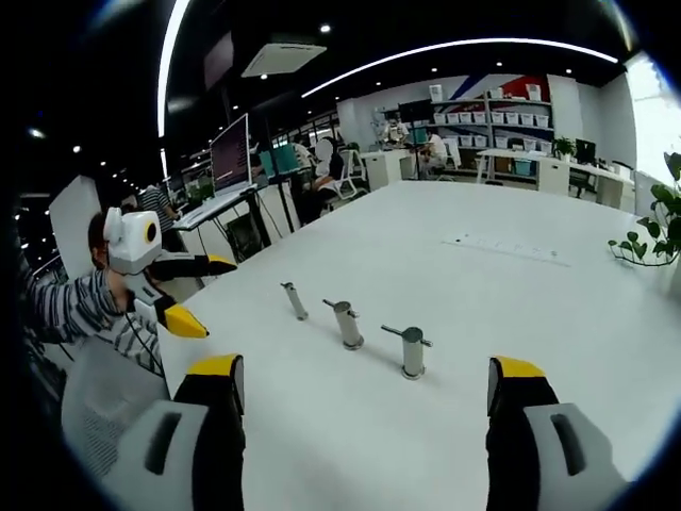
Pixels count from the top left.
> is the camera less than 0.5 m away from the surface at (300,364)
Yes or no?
yes
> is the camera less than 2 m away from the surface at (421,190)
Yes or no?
yes
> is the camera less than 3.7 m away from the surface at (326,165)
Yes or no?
yes
